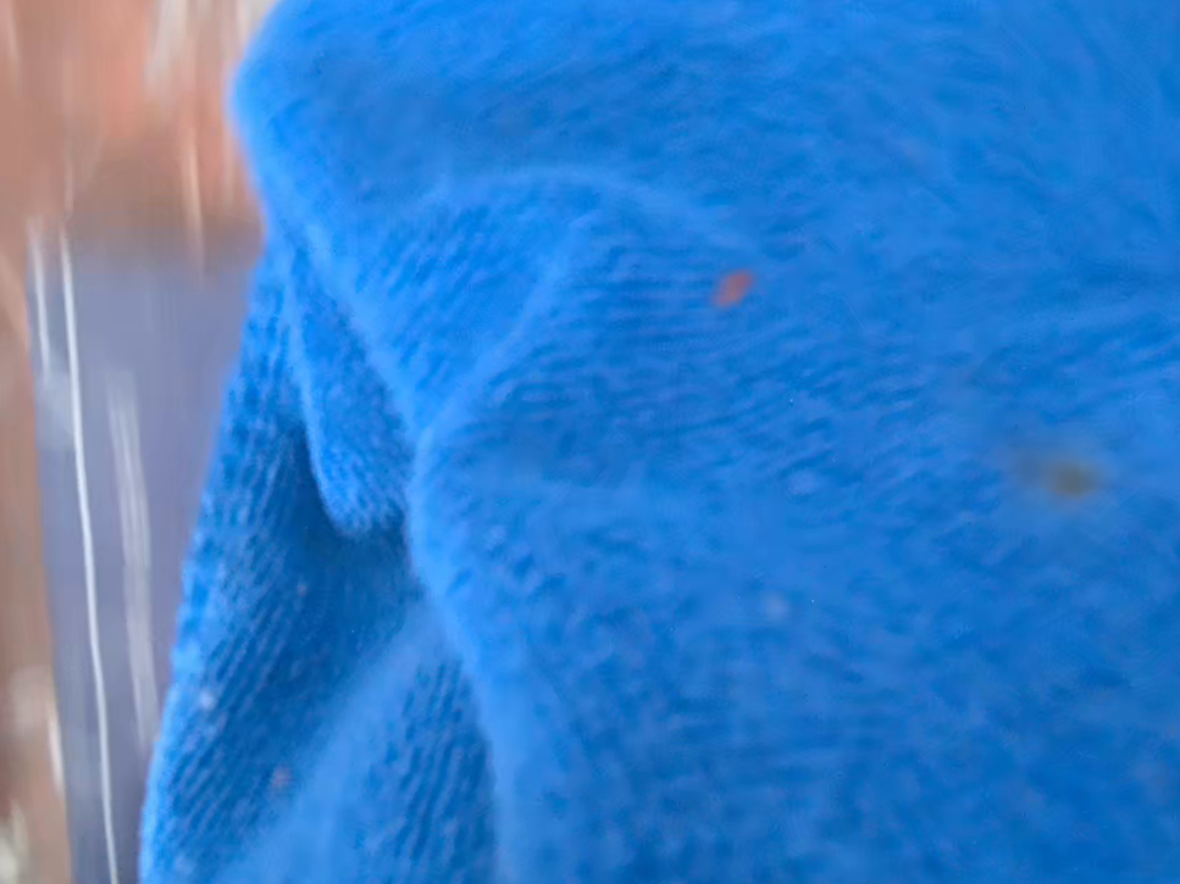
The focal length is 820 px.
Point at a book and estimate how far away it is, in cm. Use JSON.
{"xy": [134, 322], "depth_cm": 11.6}
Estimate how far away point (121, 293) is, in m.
0.117
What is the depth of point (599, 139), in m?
0.076
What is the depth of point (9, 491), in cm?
13.1
